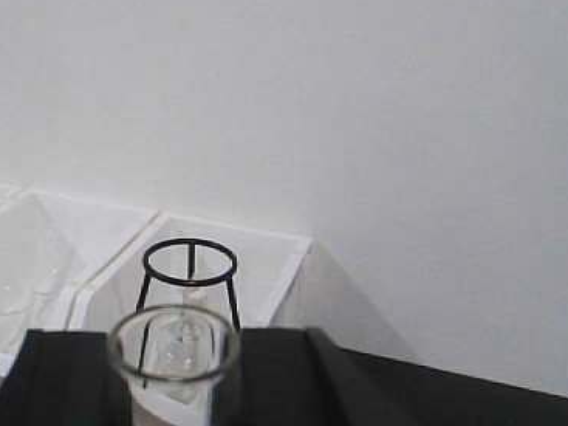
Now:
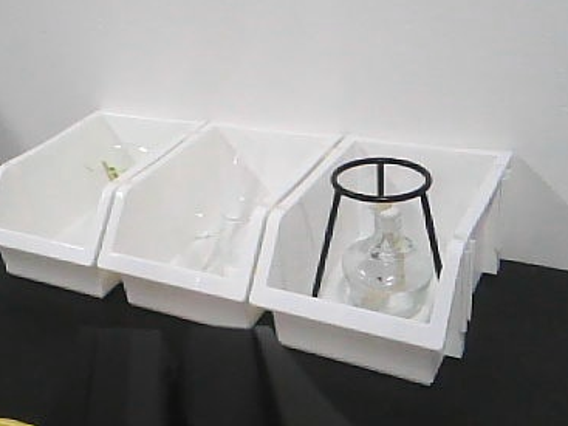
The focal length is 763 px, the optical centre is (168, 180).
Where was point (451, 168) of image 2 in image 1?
[257, 250]
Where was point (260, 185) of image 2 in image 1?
[76, 256]
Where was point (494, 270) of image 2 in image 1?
hidden
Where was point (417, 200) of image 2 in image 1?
[222, 285]
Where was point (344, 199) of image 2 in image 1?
[154, 280]
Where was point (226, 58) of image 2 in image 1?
[47, 125]
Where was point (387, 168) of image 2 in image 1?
[198, 249]
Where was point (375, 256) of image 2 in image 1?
[180, 339]
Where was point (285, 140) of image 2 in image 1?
[102, 212]
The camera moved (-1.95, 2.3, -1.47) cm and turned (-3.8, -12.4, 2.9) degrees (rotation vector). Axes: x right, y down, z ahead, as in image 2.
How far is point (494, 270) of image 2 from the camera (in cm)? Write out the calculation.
In image 1: hidden, so can't triangulate
Estimated depth ≈ 72.6 cm
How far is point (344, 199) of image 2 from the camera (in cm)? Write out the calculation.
In image 1: (154, 280)
Lens distortion: small
Corrected for the turn = (154, 280) rotated by (3.8, 12.4, -2.9) degrees = (325, 227)
Shift in y = 227 - 199 = 28 px
Pixels from centre = 227 - 180 = 47 px
Depth = (focal length · move down - pixels from centre · move ahead) / shift = (763 · 2.3 - 47 · (-1.47)) / 28 = (1754.9 - (-69.09)) / 28 = 1823.99 / 28 = 65.1 cm
